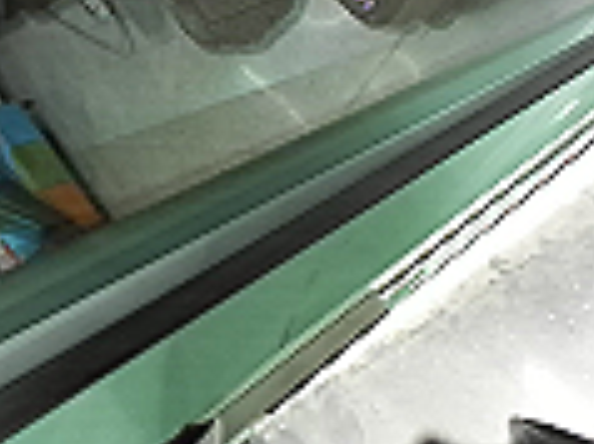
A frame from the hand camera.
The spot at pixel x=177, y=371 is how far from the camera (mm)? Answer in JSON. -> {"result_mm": 176}
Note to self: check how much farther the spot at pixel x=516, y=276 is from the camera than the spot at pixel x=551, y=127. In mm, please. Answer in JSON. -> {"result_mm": 1004}
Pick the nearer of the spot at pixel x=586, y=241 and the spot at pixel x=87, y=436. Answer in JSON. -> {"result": "spot at pixel x=87, y=436"}
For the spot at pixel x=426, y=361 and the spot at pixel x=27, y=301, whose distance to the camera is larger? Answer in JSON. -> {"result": "spot at pixel x=426, y=361"}
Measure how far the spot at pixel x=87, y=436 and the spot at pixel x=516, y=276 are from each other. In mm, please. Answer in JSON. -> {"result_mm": 1232}
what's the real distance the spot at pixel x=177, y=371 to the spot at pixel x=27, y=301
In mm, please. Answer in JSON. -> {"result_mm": 60}
